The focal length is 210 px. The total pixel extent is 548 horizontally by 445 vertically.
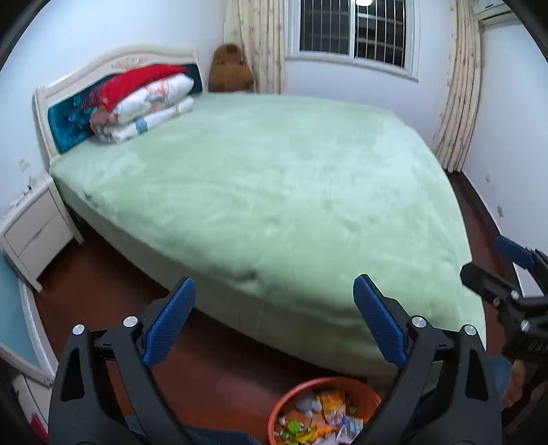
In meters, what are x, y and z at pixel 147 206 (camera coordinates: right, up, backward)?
(-0.277, 0.036, -0.396)

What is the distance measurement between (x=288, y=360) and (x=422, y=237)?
0.550 m

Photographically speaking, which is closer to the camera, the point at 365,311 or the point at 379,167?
the point at 365,311

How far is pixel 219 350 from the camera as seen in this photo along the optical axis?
601mm

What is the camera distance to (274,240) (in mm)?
311

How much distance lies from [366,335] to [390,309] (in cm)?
22.2

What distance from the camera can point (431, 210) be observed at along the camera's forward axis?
0.368 meters

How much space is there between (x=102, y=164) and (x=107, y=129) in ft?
1.551

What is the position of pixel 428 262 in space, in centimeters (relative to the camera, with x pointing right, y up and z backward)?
(24.0, -6.2, -26.4)

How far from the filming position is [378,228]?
12.63 inches

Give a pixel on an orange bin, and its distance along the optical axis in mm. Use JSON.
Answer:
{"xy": [284, 403], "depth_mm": 306}

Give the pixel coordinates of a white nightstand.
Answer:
(30, 236)

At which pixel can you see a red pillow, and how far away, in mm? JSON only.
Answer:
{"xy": [142, 78], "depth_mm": 826}

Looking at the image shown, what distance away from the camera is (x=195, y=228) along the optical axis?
1.122ft

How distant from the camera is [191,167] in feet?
1.681

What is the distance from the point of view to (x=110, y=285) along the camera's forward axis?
2.454 feet

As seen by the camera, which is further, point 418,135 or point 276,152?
point 418,135

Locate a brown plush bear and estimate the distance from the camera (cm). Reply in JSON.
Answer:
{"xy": [231, 68], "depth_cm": 190.0}

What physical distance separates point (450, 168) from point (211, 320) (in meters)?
2.596

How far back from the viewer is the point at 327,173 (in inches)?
18.84

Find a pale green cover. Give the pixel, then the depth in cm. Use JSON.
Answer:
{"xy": [274, 191], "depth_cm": 40.8}

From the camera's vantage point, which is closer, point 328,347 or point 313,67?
point 328,347
